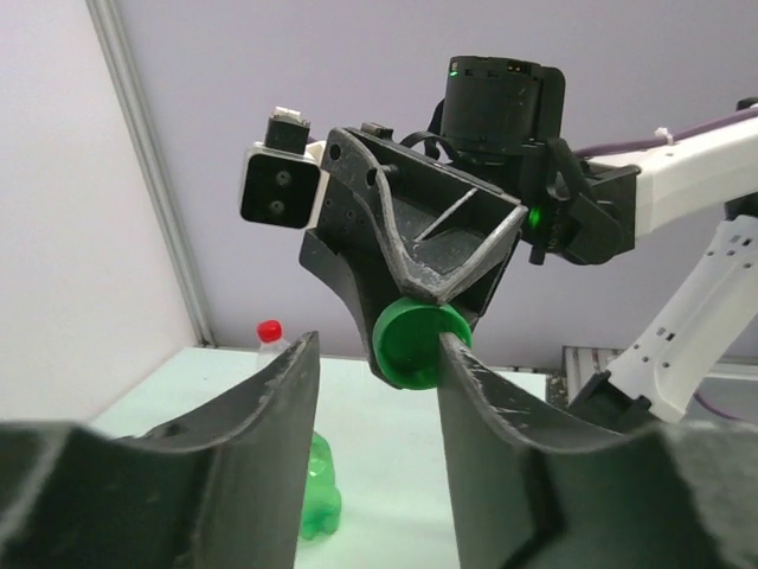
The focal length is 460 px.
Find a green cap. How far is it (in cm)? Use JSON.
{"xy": [409, 326], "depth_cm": 14.8}
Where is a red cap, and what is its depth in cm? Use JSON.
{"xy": [269, 331], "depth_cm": 60.6}
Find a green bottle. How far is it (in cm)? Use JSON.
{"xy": [322, 504], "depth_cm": 48.6}
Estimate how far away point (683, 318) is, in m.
0.415
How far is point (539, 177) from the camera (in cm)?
28.9
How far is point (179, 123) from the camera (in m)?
0.819
